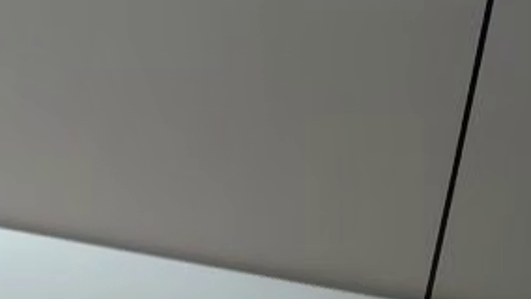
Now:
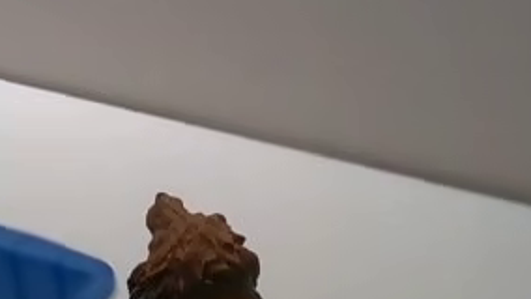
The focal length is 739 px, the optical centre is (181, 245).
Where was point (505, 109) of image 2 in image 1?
[331, 214]
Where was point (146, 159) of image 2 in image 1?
[29, 269]
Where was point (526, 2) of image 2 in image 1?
[336, 129]
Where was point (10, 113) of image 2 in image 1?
out of view
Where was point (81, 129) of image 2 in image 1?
out of view
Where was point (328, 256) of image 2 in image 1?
out of view
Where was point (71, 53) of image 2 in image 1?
out of view
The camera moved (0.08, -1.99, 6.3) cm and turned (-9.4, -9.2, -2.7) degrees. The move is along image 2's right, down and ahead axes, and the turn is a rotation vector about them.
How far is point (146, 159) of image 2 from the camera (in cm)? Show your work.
In image 1: (29, 269)
Lens distortion: small
Without the rotation = (29, 269) rotated by (9.4, 9.2, 2.7) degrees = (151, 143)
Disparity in y = 143 - 159 = -16 px
Pixels from centre = 143 - 245 = -102 px
Depth = (focal length * move down - pixels from centre * move ahead) / disparity = (739 * (-1.99) - (-102) * 6.3) / (-16) = (-1470.61 - (-642.6)) / (-16) = -828.01 / (-16) = 51.8 cm
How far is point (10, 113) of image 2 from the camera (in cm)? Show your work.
In image 1: out of view, so can't triangulate
Depth: about 57.4 cm
